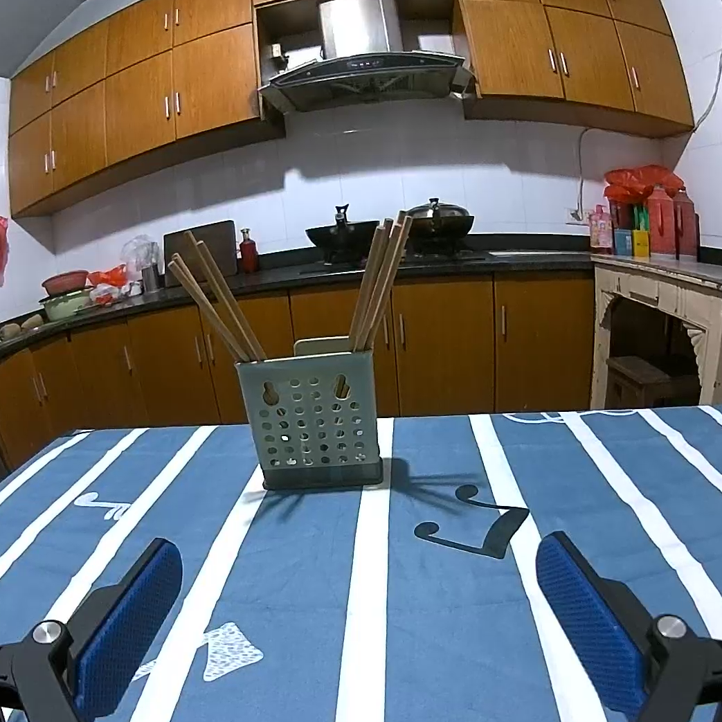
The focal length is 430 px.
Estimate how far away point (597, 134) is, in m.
1.595
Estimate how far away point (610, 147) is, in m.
1.609
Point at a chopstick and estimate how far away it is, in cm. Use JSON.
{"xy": [178, 265], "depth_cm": 32.3}
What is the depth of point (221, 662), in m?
0.244
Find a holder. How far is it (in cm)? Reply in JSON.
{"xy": [312, 402], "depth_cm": 41.0}
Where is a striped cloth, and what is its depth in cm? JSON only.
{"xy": [362, 680], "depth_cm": 22.9}
